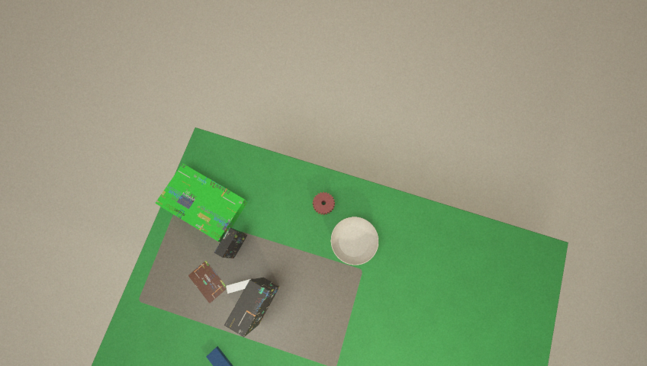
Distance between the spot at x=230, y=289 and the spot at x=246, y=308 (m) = 0.141
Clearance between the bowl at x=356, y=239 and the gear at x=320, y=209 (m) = 0.036
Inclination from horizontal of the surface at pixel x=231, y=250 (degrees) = 90
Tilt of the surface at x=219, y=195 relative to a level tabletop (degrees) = 0
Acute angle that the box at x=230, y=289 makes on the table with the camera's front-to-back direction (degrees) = 79
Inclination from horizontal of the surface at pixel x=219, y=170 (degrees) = 0
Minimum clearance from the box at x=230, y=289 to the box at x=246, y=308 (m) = 0.007
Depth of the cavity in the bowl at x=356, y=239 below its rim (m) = 0.032
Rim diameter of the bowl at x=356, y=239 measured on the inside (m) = 0.109
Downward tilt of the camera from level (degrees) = 77
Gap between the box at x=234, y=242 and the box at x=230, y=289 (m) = 0.057
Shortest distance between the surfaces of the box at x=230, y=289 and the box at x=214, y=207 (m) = 0.103
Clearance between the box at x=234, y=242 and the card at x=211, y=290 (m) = 0.047
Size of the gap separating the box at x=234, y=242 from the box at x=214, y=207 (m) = 0.022
